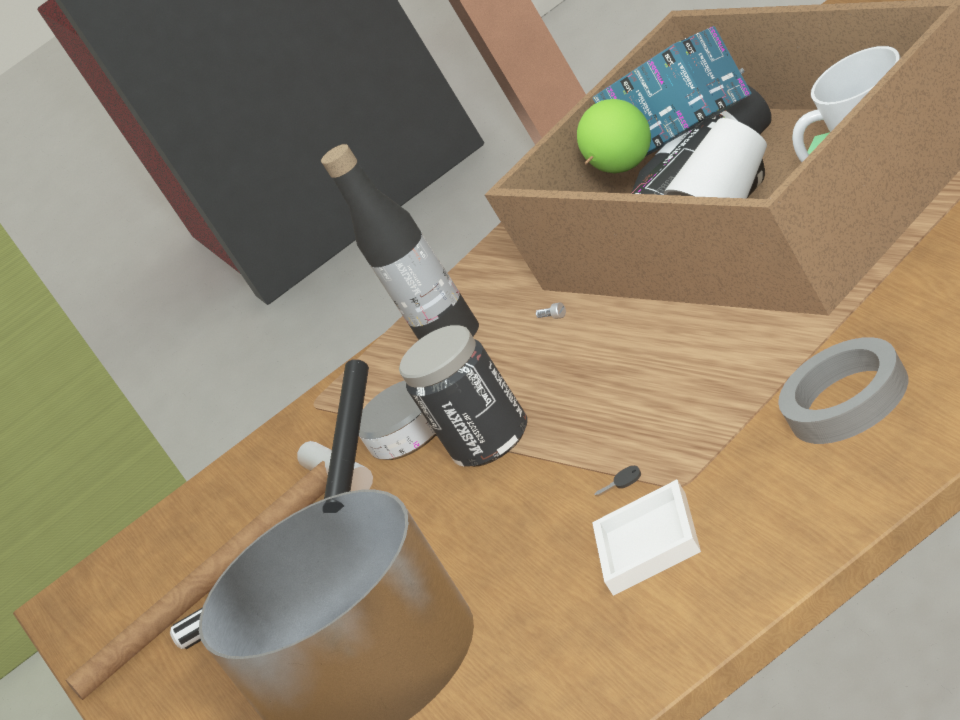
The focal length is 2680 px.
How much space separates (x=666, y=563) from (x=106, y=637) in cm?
64.6

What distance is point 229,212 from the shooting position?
4735 millimetres

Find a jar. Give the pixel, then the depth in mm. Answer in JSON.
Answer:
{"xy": [463, 396], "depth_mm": 2385}

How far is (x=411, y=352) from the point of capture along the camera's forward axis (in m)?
2.423

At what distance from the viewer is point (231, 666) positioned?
84.95 inches

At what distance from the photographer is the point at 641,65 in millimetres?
2563

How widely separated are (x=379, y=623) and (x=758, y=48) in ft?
2.665

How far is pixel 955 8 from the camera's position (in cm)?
239.6

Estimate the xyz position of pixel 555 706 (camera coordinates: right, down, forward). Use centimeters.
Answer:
(5.8, 26.8, 207.4)

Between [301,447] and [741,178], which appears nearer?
[741,178]

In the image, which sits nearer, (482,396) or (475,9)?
(482,396)

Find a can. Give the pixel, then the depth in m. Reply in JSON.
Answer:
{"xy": [394, 424], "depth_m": 2.501}

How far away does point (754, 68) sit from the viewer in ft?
8.770

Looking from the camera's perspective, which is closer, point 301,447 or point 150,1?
point 301,447

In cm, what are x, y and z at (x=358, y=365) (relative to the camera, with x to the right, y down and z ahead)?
(-10.8, 0.5, 239.1)

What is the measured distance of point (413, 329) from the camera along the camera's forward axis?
2641 mm

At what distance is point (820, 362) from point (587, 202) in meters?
0.338

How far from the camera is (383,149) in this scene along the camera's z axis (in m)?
4.817

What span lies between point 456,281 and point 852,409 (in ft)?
2.308
